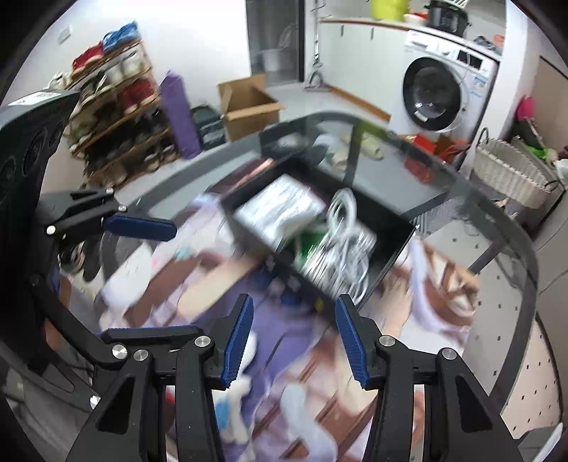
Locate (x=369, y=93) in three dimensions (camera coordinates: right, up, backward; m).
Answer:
(0.623, 1.266, -1.407)

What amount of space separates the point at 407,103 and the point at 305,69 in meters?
1.31

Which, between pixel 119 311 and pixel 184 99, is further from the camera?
pixel 184 99

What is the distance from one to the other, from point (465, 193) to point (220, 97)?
1.46 metres

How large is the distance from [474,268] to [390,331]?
1.427 feet

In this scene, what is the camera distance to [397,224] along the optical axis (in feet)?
0.70

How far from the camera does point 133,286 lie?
23.6 cm

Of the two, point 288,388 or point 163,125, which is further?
point 163,125

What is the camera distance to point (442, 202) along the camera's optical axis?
423 millimetres

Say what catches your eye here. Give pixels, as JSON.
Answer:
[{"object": "shoe rack", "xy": [117, 117]}]

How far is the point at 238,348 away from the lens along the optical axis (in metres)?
0.08

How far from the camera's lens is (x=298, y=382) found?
180mm

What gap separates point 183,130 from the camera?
100.7 centimetres

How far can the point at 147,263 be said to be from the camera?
256 millimetres

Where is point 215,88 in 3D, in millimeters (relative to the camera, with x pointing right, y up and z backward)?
(-526, 1047, -1099)

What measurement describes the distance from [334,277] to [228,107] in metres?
1.24

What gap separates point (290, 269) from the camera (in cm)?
18.6

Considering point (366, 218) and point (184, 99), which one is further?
point (184, 99)
